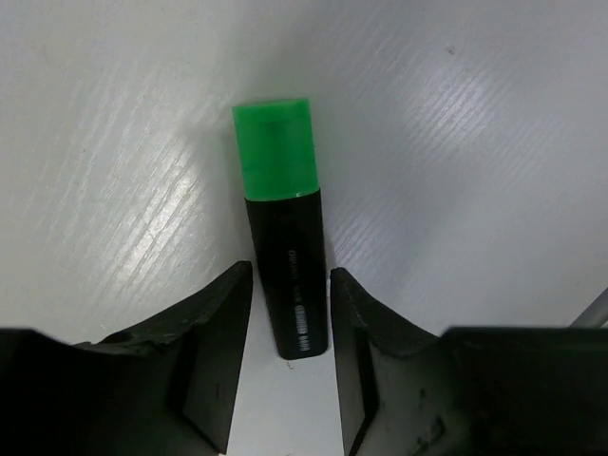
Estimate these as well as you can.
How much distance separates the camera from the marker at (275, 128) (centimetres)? From where the picture was taken, the marker at (275, 128) is about 12.3 centimetres away.
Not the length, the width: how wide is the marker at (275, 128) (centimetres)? The marker at (275, 128) has a width of 2.6 centimetres.
